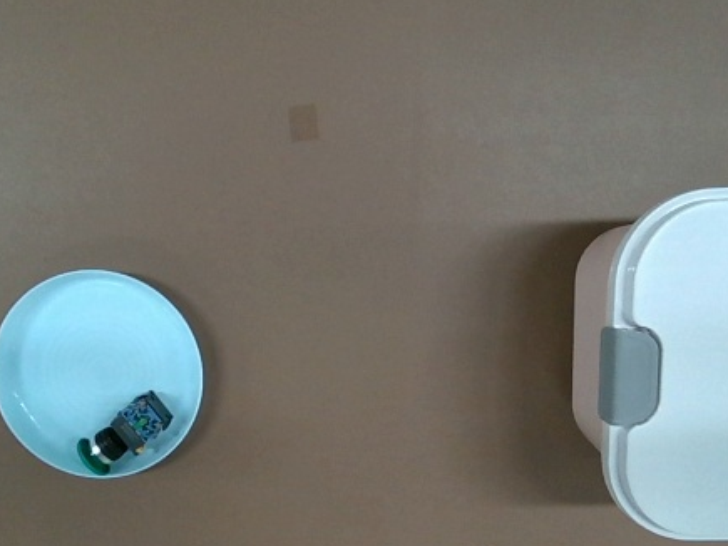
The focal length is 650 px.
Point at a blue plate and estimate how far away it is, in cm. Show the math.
Location: (92, 340)
Endpoints: (21, 298), (173, 449)
Size in pixels = √((173 − 21)² + (449 − 298)²) = 214 px
Actual size ≈ 18.8 cm
Distance = focal length × actual size / size in pixels = 650 × 18.8 / 214 = 57.1 cm
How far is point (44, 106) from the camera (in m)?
0.55
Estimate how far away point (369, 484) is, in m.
0.59
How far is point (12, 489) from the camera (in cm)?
60.1
